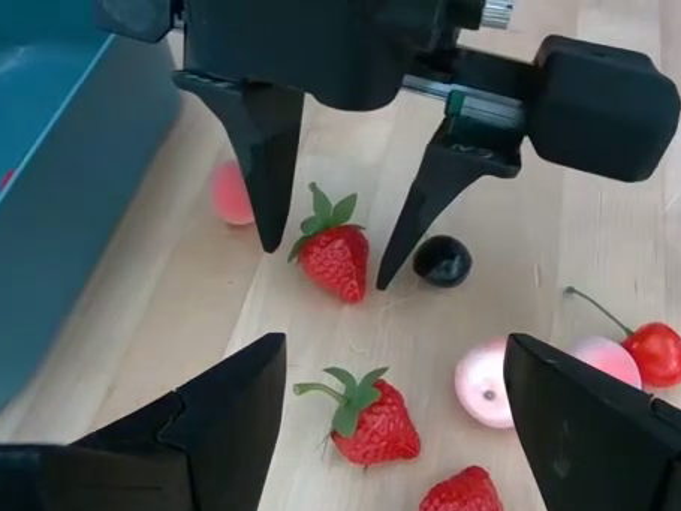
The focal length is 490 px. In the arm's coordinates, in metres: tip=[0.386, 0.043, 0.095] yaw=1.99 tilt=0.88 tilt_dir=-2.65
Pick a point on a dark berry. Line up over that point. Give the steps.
Dark berry: at (440, 261)
Spot straight below the gripper: (400, 434)
Offset right in the picture ≈ 0.021 m
Offset up in the picture ≈ 0.073 m
Picture right, in the arm's axes = (cos(yaw), sin(yaw)) = (cos(1.99), sin(1.99)) = (-0.407, 0.913)
Picture up, in the arm's axes = (-sin(yaw), cos(yaw)) = (-0.913, -0.407)
Move = offset right * picture right + offset up * picture up = 0.021 * (-0.407, 0.913) + 0.073 * (-0.913, -0.407) = (-0.075, -0.011) m
Goal = tip + move = (0.386, 0.043) + (-0.075, -0.011) = (0.311, 0.032) m
Distance to move = sqrt((-0.075)^2 + (-0.011)^2) = 0.076 m
Lined up before the move (within 0.02 m)? 0.076 >= 0.02, so no
